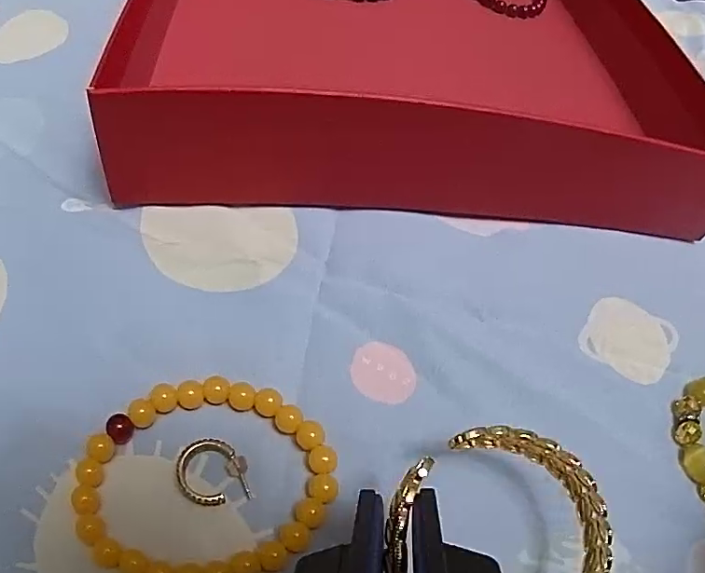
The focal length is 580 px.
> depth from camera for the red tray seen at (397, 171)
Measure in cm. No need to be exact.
18 centimetres
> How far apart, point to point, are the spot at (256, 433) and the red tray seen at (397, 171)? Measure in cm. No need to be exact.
9 centimetres
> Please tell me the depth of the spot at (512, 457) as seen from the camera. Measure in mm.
154 millimetres
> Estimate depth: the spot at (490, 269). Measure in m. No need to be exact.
0.19 metres
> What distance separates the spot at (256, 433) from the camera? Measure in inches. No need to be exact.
6 inches
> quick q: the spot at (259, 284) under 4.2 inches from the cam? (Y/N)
N
